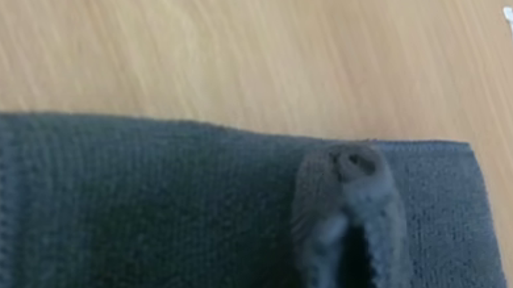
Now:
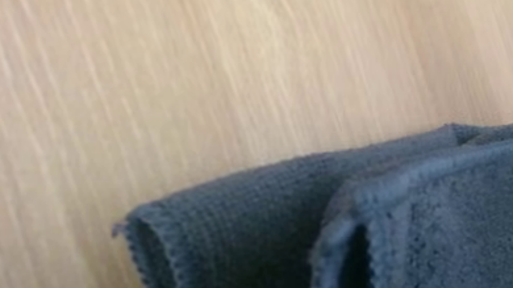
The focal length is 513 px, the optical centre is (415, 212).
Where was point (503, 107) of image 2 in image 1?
[429, 112]
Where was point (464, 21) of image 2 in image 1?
[391, 31]
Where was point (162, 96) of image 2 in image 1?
[64, 95]
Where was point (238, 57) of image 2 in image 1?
[149, 58]
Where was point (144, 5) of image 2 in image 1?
[44, 4]
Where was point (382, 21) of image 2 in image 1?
[304, 28]
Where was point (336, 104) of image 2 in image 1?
[254, 107]
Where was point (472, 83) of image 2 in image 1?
[398, 90]
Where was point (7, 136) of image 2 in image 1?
out of view
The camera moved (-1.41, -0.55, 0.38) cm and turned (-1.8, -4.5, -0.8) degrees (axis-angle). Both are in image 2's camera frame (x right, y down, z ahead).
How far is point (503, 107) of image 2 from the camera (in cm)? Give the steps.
Same point in image 1: (429, 112)
Lens distortion: small
Corrected for the turn = (429, 112) rotated by (1.8, 4.5, 0.8) degrees = (471, 95)
Shift in x = 471 − 503 = -32 px
Pixels from centre = 471 − 415 = 56 px
Depth = (focal length × move right − pixels from centre × move ahead) ÷ shift = (513 × (-1.41) − 56 × 0.38) ÷ (-32) = (-723.33 − 21.28) ÷ (-32) = -744.61 ÷ (-32) = 23.3 cm
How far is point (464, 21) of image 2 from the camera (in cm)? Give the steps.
Same point in image 1: (391, 31)
Lens distortion: small
Corrected for the turn = (391, 31) rotated by (1.8, 4.5, 0.8) degrees = (434, 13)
Shift in x = 434 − 464 = -30 px
Pixels from centre = 434 − 415 = 19 px
Depth = (focal length × move right − pixels from centre × move ahead) ÷ shift = (513 × (-1.41) − 19 × 0.38) ÷ (-30) = (-723.33 − 7.22) ÷ (-30) = -730.55 ÷ (-30) = 24.4 cm
